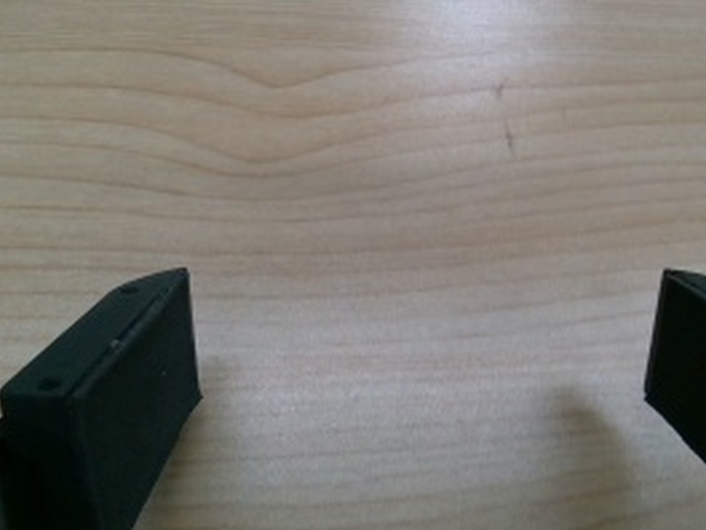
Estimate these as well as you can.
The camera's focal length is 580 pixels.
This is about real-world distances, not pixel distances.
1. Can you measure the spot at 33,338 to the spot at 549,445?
about 10.2 cm
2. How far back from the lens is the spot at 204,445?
about 10.6 cm
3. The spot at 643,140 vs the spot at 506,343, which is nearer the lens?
the spot at 506,343
